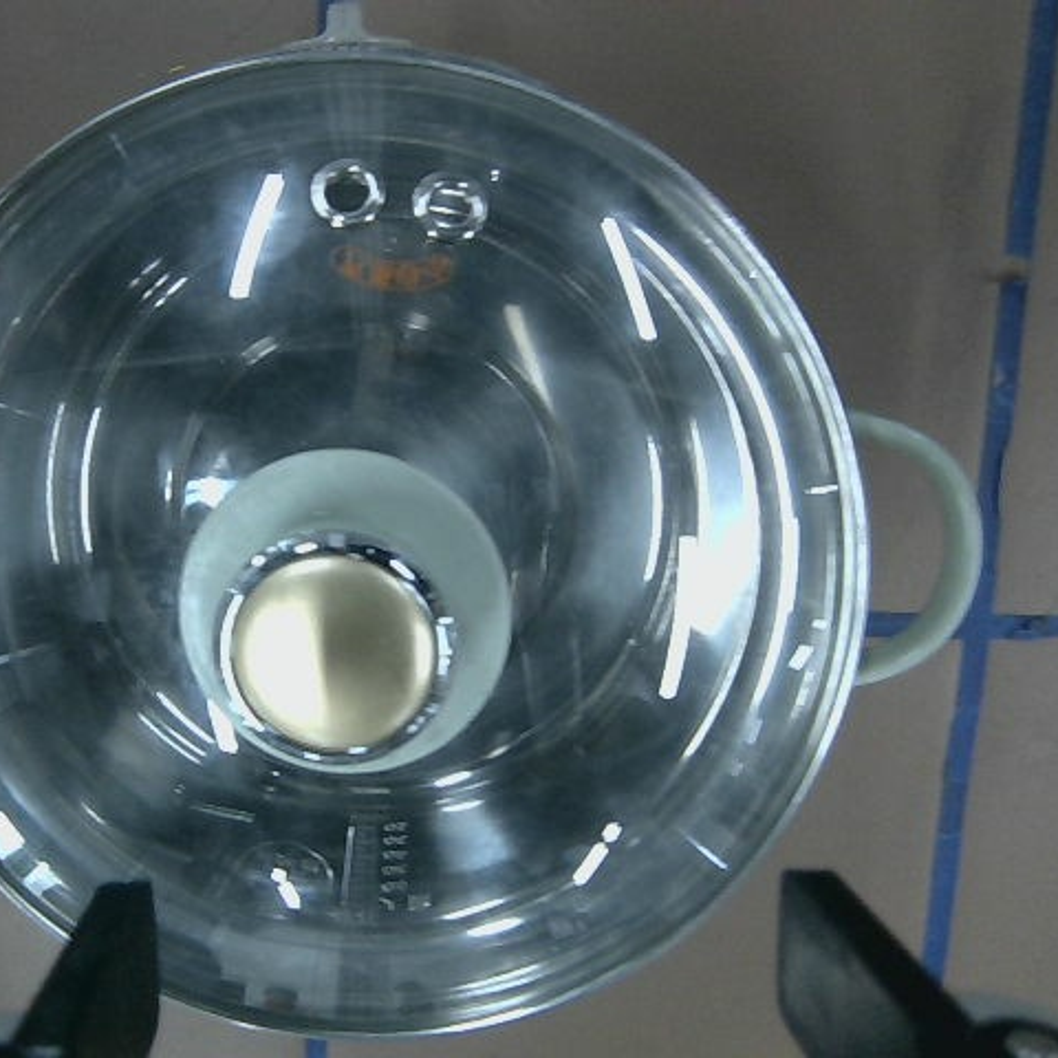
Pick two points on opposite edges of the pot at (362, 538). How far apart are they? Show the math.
Physical span ≈ 23.7 cm
Edges: (40, 917), (683, 170)
Span in pixels = √((683 − 40)² + (917 − 170)²) = 986 px
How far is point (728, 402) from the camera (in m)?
0.246
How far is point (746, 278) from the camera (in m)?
0.232
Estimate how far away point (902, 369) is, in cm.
36.4
